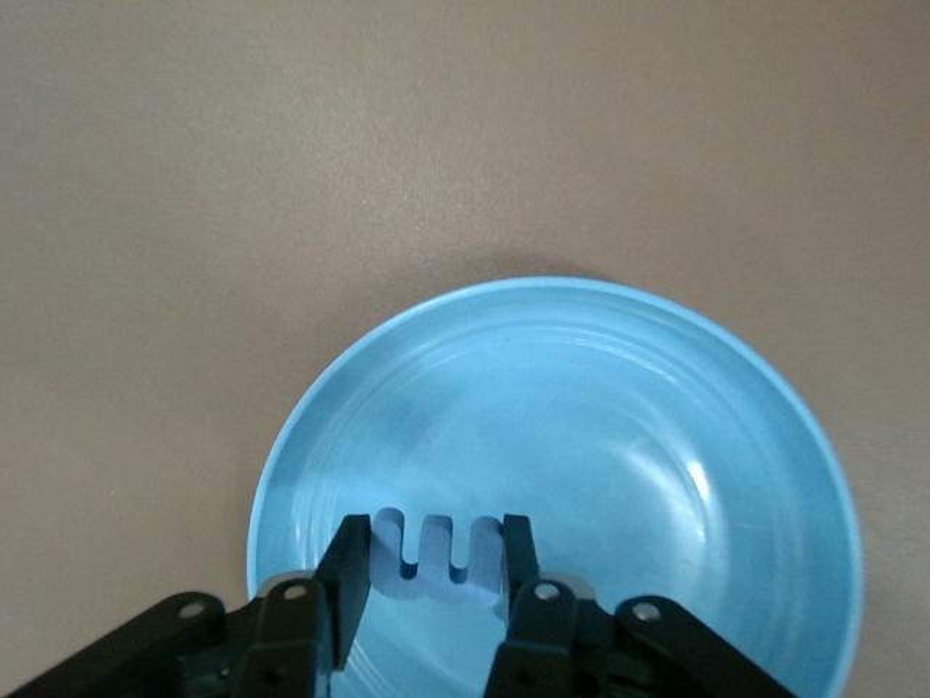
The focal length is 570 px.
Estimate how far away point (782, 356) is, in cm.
19.9
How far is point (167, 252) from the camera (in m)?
0.208
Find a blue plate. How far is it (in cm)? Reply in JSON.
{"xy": [586, 406], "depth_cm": 19.5}
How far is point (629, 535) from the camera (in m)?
0.199
